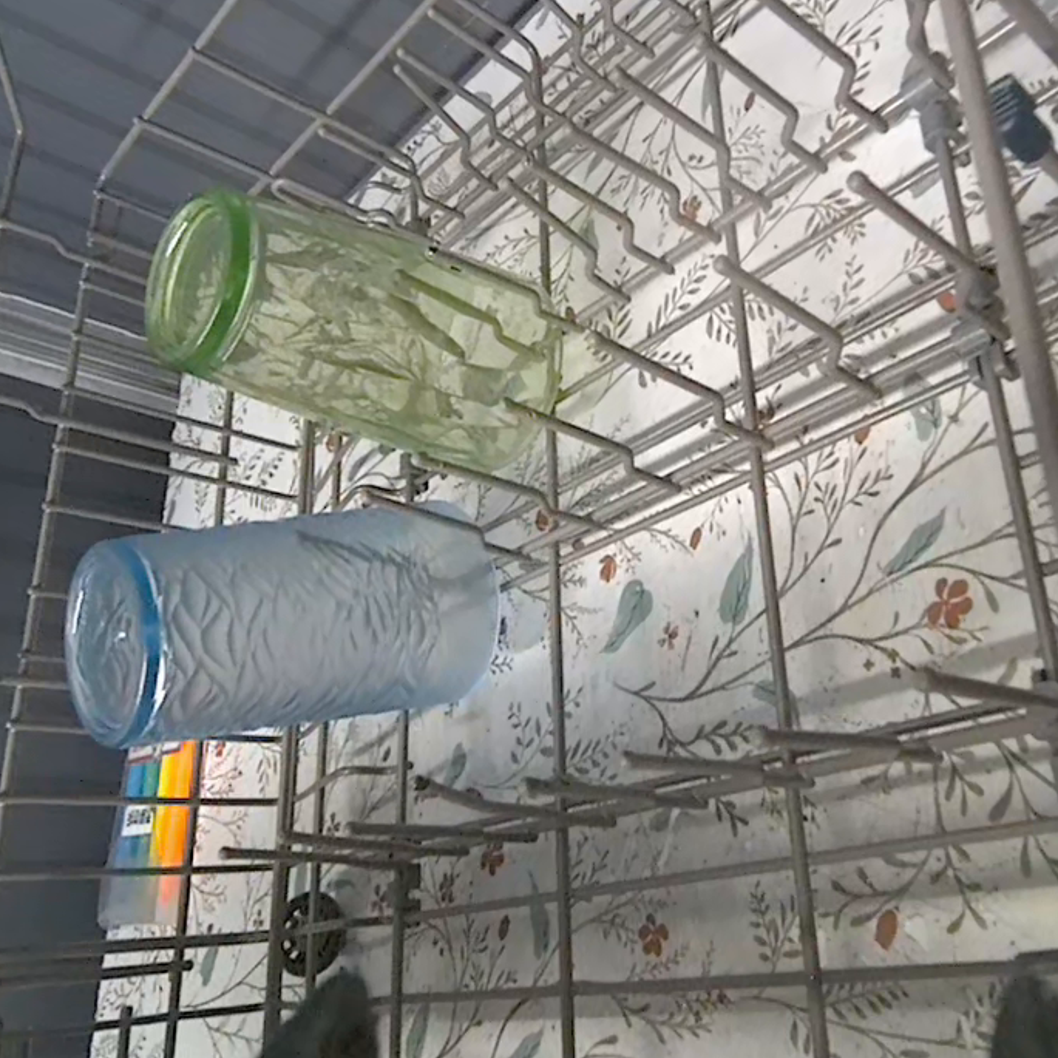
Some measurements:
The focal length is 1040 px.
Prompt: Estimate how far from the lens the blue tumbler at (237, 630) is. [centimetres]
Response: ~35.5 centimetres.

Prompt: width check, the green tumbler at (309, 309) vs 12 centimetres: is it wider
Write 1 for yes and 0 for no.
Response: 0

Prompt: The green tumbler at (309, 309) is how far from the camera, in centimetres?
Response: ~35.4 centimetres.

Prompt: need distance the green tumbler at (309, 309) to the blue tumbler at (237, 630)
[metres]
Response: ~0.106 metres.

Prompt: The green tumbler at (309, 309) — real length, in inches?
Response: ~6.2 inches.

